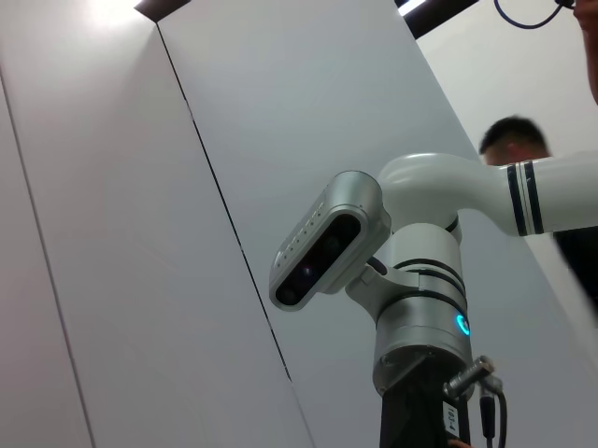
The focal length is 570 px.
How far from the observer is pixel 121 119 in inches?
33.24

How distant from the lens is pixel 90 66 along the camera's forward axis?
2.726 feet

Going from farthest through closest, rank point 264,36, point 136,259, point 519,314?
point 264,36
point 519,314
point 136,259

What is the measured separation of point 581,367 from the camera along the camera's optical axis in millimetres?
805

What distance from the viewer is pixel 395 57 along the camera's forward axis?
0.953 m

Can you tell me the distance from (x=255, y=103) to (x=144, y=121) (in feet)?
0.712

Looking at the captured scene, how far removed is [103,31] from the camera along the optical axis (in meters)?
0.914

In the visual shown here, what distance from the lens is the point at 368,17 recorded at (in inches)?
38.53

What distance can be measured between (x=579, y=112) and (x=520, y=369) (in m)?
2.162

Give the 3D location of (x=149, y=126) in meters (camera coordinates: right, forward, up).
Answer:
(-0.227, 0.910, 0.160)

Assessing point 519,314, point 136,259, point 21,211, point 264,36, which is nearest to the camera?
point 21,211

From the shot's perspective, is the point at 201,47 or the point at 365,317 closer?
the point at 365,317

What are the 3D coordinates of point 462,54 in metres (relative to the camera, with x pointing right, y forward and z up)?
(0.840, 2.847, 0.855)

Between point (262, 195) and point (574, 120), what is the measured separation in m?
2.135

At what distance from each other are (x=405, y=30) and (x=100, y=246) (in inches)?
24.18

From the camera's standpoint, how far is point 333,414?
0.899 m

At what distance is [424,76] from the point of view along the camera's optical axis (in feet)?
3.066

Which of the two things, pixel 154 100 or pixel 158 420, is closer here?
pixel 158 420

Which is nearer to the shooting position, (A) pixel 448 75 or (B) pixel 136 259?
(B) pixel 136 259

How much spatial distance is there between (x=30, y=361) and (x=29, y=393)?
0.096 ft

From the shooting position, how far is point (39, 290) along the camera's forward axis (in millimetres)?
561

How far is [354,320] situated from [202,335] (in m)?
0.261

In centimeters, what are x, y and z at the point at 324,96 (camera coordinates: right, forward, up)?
(5.5, 98.3, 22.5)
